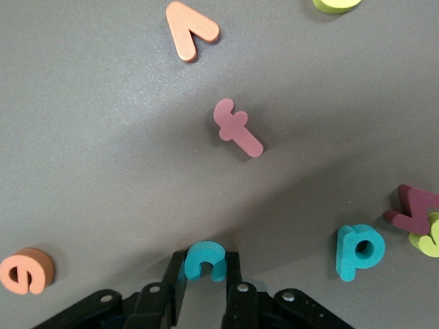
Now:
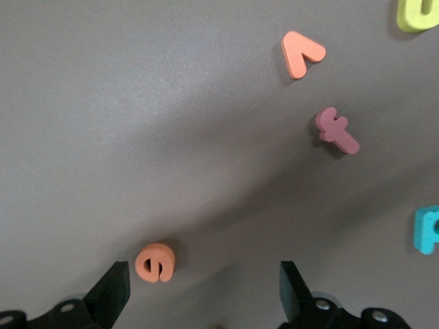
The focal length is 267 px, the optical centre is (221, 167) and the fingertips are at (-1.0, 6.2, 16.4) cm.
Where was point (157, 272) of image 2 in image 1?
[25, 282]
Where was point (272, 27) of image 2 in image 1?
out of view
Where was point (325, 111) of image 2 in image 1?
[220, 103]
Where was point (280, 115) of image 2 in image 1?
[170, 105]
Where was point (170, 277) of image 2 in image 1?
[42, 290]
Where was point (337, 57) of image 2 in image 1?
[237, 37]
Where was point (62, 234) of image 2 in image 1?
out of view
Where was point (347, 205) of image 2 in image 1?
[255, 218]
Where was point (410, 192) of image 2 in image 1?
[331, 207]
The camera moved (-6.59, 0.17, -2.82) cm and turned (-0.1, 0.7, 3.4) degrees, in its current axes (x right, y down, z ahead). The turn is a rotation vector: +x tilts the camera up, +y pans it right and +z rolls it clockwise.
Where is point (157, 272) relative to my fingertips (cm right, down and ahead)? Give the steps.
Same point in image 1: (25, 282)
Lens distortion: small
Without the rotation = (25, 282) rotated by (0.1, -0.7, -3.4) degrees = (27, 294)
Disparity in x = 27 - 157 = -130 px
Pixels from centre = 27 - 221 = -194 px
Depth = (focal length * move right - pixels from centre * move ahead) / disparity = (267 * (-6.59) - (-194) * (-2.82)) / (-130) = (-1759.53 - 547.08) / (-130) = -2306.61 / (-130) = 17.7 cm
Right of the camera = (x - centre x) * depth / focal length = (157 - 221) * 17.7 / 267 = -4.2 cm
Down from the camera = (y - centre y) * depth / focal length = (272 - 167) * 17.7 / 267 = 7.0 cm
From the fingertips = (right, down, depth) - fingertips = (-4.2, 7.0, 17.7) - (-1.0, 6.2, 16.4) = (-3.2, 0.8, 1.3) cm
Between the fingers? maybe
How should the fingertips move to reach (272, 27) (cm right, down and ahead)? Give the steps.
Same point in image 1: out of view, so can't triangulate
Depth: about 15.4 cm
Right of the camera = (x - centre x) * depth / focal length = (272 - 221) * 15.4 / 267 = 2.9 cm
Down from the camera = (y - centre y) * depth / focal length = (27 - 167) * 15.4 / 267 = -8.1 cm
From the fingertips = (right, down, depth) - fingertips = (2.9, -8.1, 15.4) - (-1.0, 6.2, 16.4) = (3.9, -14.3, -1.0) cm
Between the fingers? no
